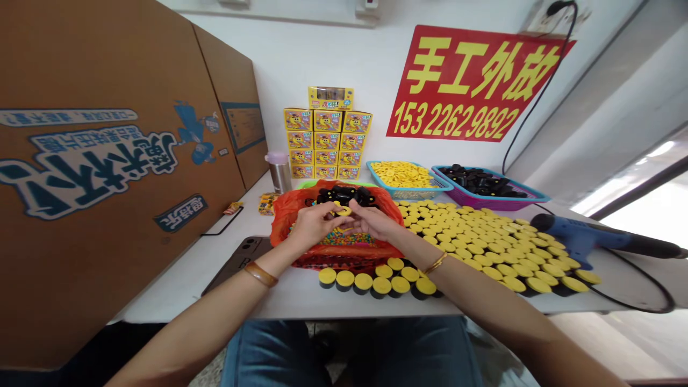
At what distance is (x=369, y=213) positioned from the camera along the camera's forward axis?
31.8 centimetres

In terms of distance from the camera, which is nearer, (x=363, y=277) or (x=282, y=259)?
(x=282, y=259)

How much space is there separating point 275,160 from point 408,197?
0.504m

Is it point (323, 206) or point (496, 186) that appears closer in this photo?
point (323, 206)

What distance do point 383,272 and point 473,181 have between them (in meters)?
0.658

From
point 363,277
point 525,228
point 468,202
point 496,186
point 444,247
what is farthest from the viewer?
point 496,186

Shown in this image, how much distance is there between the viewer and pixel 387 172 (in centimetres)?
70.4

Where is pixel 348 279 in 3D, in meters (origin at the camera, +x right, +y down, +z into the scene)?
(0.018, 0.204, 0.306)

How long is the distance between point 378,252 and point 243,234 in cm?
34.7

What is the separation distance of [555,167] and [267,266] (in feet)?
4.135

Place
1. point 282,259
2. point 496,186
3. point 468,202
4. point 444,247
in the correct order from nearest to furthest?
point 282,259
point 444,247
point 468,202
point 496,186

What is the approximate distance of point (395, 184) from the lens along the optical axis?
27.04 inches

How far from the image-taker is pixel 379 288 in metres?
0.292

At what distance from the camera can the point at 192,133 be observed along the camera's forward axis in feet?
1.186

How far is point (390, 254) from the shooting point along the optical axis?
312mm

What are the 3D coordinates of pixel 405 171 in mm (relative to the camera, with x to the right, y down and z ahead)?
(286, -131, 730)

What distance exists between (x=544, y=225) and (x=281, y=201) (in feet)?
2.479

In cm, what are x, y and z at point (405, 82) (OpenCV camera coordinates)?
(26.3, -59.0, 67.4)

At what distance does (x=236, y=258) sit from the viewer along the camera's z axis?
0.360 metres

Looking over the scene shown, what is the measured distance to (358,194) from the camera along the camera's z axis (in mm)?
553

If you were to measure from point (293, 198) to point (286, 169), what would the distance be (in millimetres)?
194

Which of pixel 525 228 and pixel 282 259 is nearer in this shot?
pixel 282 259

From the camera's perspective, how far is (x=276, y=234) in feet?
1.121
